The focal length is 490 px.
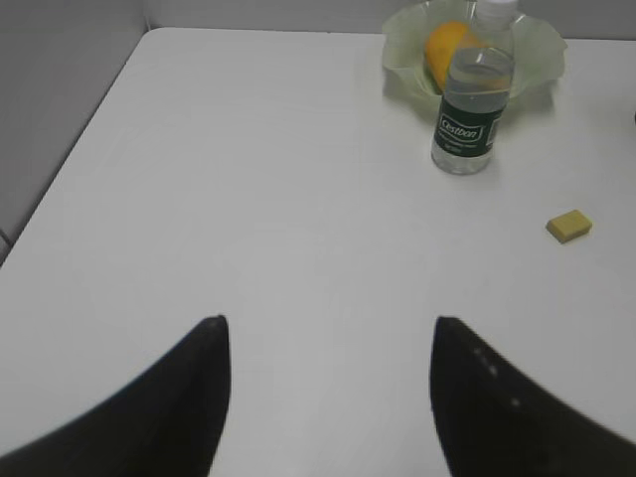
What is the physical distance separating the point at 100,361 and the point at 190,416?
1.036 feet

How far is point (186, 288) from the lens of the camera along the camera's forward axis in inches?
16.07

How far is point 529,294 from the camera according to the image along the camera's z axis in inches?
15.76

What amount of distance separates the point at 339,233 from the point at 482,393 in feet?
1.181

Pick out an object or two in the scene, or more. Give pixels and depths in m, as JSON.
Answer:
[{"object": "eraser", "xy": [568, 225], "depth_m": 0.434}]

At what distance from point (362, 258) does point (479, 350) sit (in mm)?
328

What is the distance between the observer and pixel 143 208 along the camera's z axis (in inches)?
18.48

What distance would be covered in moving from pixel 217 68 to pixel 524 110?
1.244ft

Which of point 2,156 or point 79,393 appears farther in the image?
point 2,156

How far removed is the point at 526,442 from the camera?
6.9 centimetres

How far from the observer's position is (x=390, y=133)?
0.540 m

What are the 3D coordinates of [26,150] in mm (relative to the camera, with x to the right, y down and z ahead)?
(-273, -65, 462)

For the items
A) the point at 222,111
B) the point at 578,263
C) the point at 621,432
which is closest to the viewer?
the point at 621,432

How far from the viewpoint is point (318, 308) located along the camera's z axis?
0.394 meters

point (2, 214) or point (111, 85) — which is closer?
point (2, 214)

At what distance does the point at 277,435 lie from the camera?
330 mm

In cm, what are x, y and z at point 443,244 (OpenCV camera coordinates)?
(11.2, 2.2, 43.6)

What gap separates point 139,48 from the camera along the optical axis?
0.666m
